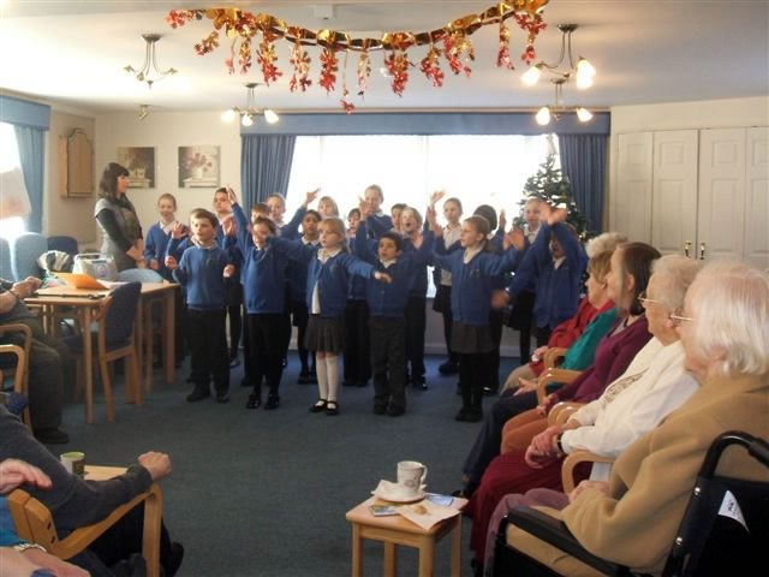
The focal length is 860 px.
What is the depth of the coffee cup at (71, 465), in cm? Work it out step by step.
Opposite edges: (79, 451), (79, 477)
Actual size ~ 7.6 cm
Size in the image = 477 - 451 = 26 px
Distance = focal length * actual size / size in the image = 860 * 7.6 / 26 = 251.4 cm
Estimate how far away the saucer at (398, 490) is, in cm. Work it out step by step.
Opposite edges: (374, 489), (425, 496)
Actual size ~ 16.8 cm
Size in the image = sqrt((425 - 374)**2 + (496 - 489)**2) = 51 px
Distance = focal length * actual size / size in the image = 860 * 16.8 / 51 = 283.3 cm
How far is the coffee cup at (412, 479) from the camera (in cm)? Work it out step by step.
Opposite edges: (412, 460), (412, 494)
Actual size ~ 11.2 cm
Size in the image = 494 - 460 = 34 px
Distance = focal length * actual size / size in the image = 860 * 11.2 / 34 = 283.3 cm
